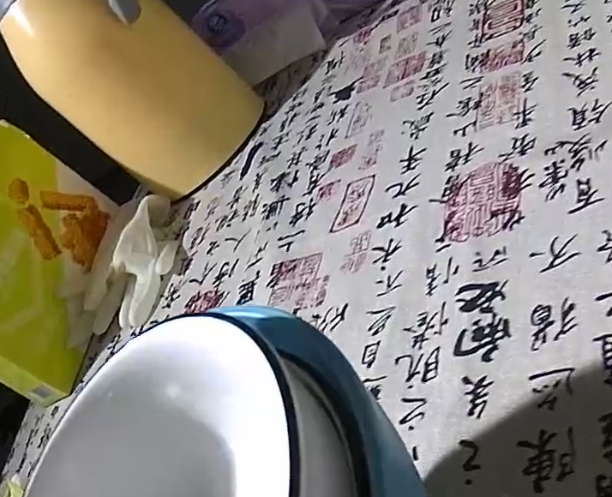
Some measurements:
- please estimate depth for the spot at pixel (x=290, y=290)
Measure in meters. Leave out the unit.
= 0.379
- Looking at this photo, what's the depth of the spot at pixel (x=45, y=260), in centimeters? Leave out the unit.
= 55.0
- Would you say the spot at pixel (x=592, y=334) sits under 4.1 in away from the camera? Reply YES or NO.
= NO
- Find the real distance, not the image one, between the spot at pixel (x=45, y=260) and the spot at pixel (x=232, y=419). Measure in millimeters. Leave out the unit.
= 445
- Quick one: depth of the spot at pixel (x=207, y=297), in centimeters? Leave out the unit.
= 44.8
